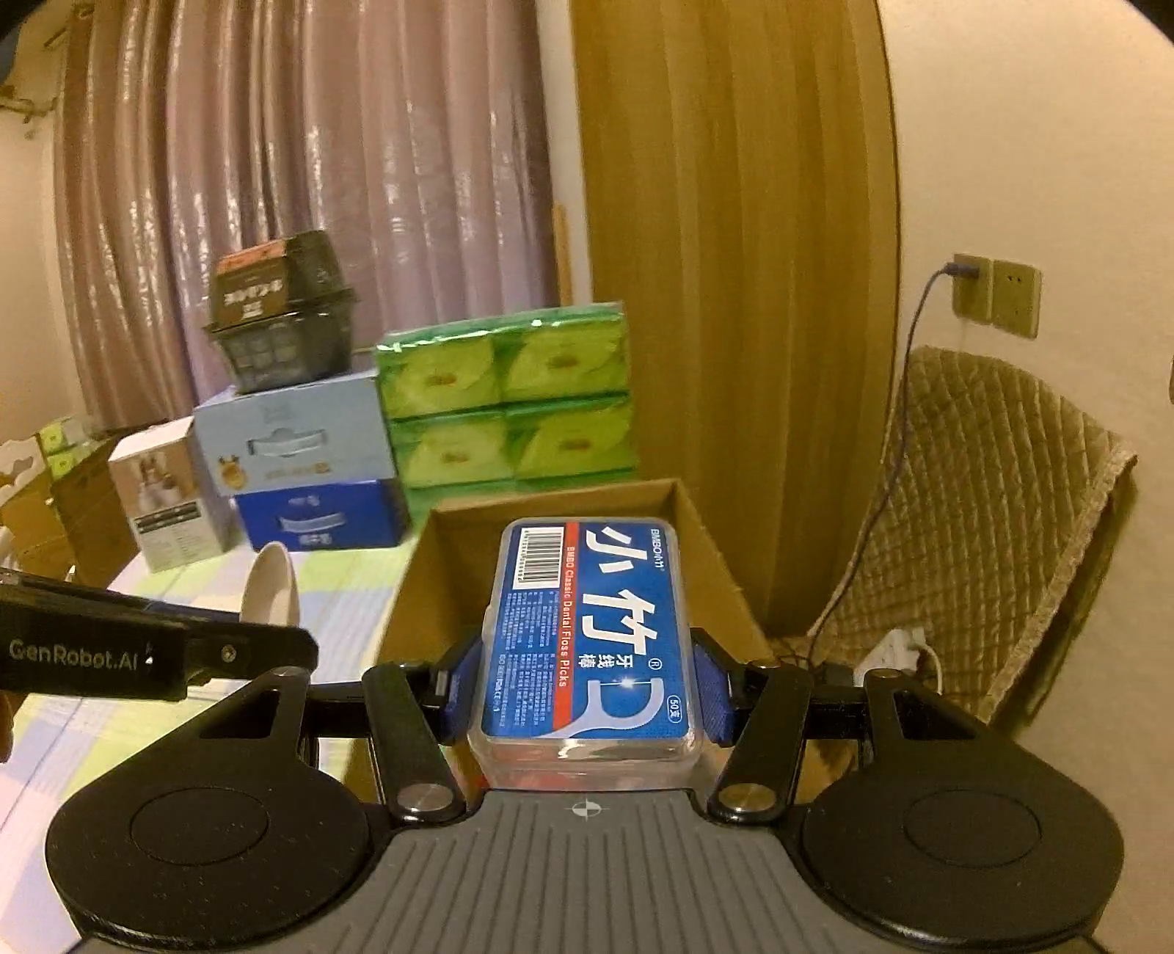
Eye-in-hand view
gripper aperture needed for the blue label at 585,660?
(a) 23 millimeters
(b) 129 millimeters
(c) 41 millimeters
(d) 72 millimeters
(c) 41 millimeters

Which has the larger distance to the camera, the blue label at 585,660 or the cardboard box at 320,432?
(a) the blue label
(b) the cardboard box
(b) the cardboard box

